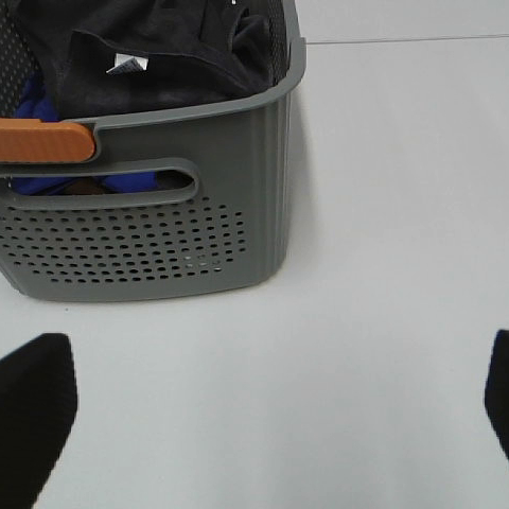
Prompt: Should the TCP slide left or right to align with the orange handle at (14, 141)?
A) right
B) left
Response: B) left

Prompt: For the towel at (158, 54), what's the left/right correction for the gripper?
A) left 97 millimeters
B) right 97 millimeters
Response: A) left 97 millimeters

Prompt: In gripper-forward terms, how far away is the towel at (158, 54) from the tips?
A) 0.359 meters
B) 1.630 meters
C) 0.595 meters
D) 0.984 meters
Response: A) 0.359 meters

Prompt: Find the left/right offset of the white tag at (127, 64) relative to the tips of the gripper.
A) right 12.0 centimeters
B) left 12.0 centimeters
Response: B) left 12.0 centimeters

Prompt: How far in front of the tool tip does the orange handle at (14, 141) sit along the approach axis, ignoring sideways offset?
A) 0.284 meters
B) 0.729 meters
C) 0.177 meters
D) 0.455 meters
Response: C) 0.177 meters

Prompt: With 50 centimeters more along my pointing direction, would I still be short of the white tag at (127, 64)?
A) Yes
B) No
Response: B) No

